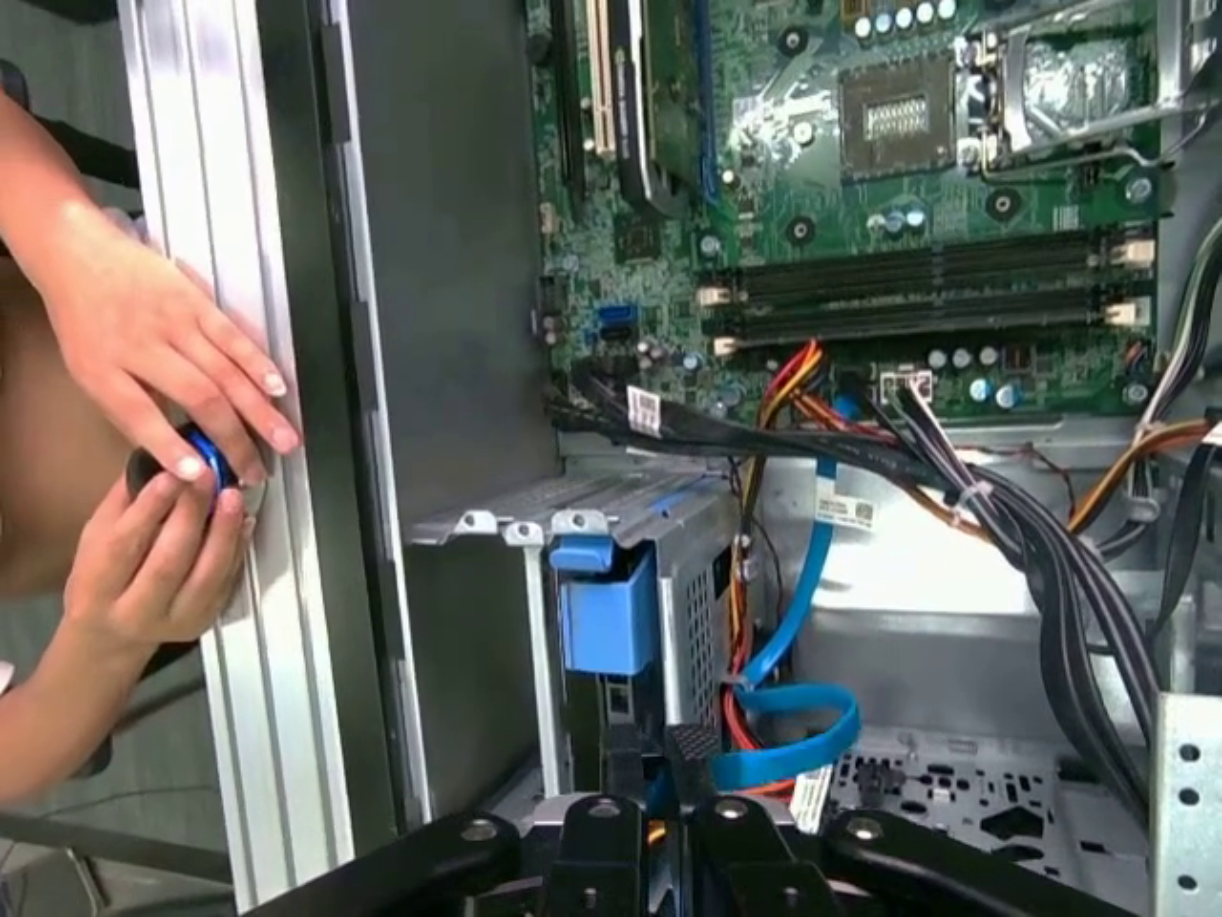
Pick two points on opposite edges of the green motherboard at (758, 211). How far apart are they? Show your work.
True size ~ 24.3 cm
Endpoints: (541, 211), (1159, 211)
Apparent size = 1159 - 541 = 618 px
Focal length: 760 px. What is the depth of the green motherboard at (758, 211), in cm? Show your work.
Depth = focal length * true size / apparent size = 760 * 24.3 / 618 = 29.9 cm
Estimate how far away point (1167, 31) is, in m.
0.240
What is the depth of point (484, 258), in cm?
29.9
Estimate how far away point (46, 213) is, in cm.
44.9
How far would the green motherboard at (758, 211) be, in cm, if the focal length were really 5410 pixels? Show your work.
Depth = focal length * true size / apparent size = 5410 * 24.3 / 618 = 212.7 cm
